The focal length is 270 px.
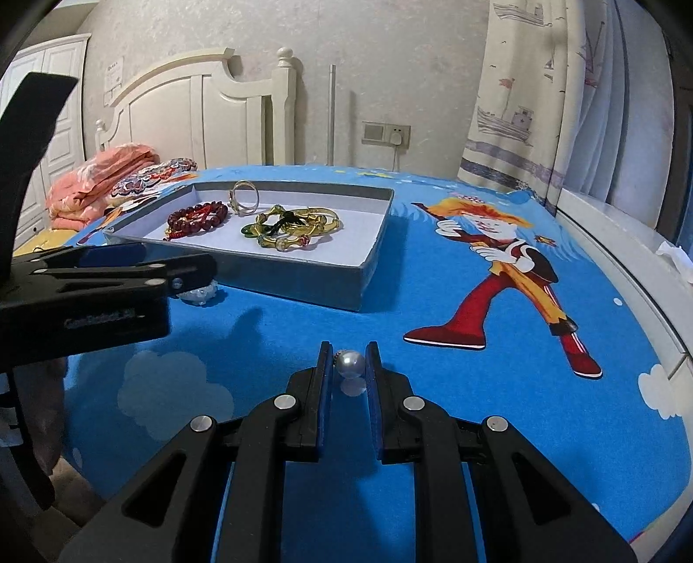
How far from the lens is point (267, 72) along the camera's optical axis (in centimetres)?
81.0

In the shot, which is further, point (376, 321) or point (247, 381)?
point (376, 321)

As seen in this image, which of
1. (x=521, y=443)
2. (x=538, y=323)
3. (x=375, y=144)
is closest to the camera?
(x=521, y=443)

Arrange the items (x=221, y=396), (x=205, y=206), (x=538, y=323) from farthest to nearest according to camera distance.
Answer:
(x=205, y=206) > (x=538, y=323) > (x=221, y=396)

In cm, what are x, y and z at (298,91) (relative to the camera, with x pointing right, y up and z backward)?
(-18.4, 73.2, -84.3)

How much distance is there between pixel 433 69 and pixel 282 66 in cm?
54.3

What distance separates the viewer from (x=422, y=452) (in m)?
0.055

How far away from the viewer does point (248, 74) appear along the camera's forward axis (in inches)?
32.45

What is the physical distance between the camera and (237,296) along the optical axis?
0.587 ft

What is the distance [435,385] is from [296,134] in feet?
3.491

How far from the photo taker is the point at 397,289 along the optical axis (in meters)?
0.192

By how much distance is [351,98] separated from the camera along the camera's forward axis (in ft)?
2.714

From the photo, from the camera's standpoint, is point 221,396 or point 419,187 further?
point 419,187

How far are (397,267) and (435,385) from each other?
0.111 meters

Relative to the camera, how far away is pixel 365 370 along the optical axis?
11.6 centimetres

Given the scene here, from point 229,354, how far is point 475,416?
0.437 ft

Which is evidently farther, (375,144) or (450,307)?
(375,144)

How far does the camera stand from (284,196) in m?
0.318

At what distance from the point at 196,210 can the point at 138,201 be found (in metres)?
0.238

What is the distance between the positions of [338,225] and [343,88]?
33.69 inches

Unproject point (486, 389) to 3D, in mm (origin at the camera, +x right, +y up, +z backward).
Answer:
(74, -57, -121)

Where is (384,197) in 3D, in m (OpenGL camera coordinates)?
(0.043, 0.093, -0.289)

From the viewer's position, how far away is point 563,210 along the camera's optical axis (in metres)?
0.338
